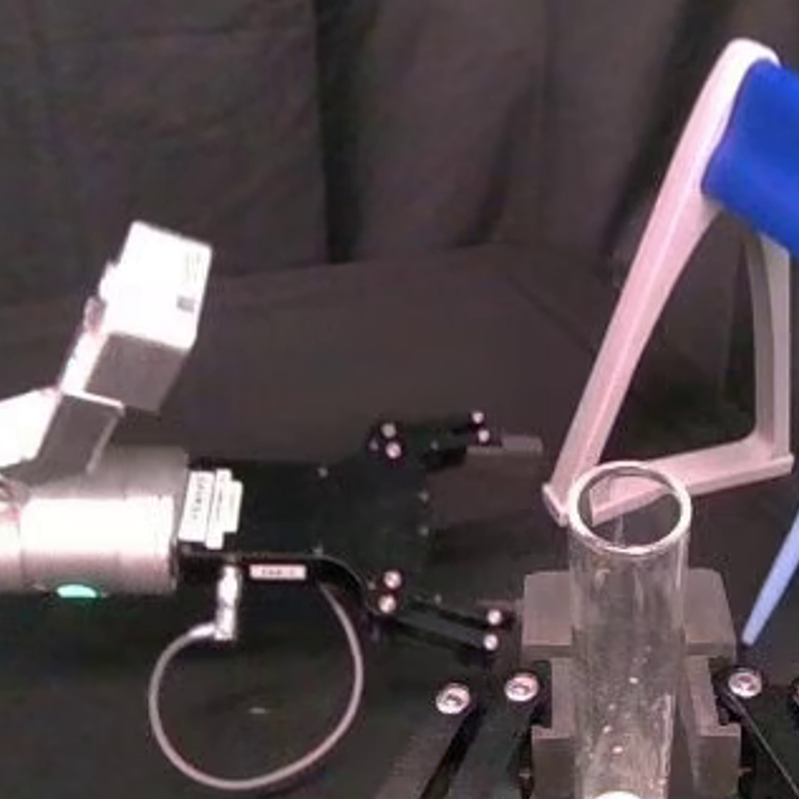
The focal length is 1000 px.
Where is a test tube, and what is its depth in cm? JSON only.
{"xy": [626, 558], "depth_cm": 13.2}
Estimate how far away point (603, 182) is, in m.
0.878
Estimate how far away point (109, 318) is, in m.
0.274
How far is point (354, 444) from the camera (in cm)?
62.6
